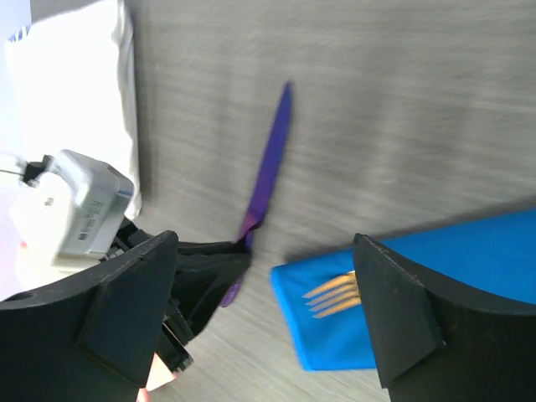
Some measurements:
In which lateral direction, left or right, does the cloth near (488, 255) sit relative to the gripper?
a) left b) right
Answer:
b)
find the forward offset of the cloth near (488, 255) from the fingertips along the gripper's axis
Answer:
0.005m
